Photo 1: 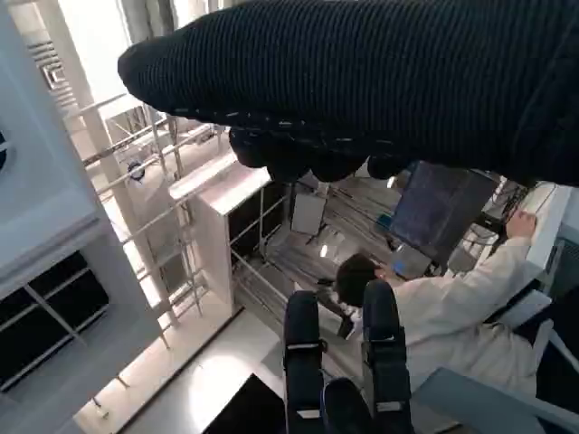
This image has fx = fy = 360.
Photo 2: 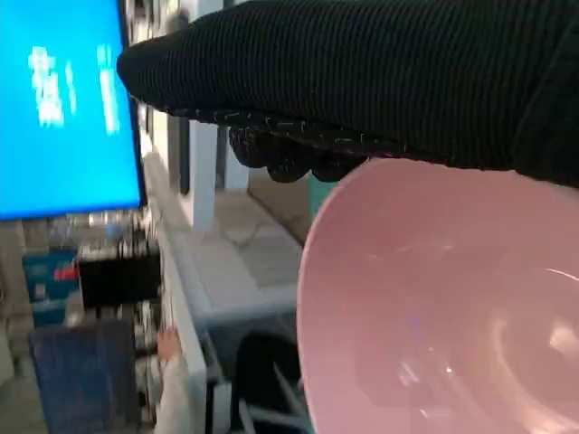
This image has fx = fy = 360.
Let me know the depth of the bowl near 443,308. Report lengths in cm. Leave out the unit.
15.9

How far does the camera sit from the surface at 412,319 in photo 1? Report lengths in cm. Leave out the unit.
94.2

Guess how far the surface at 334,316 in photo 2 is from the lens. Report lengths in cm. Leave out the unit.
15.9

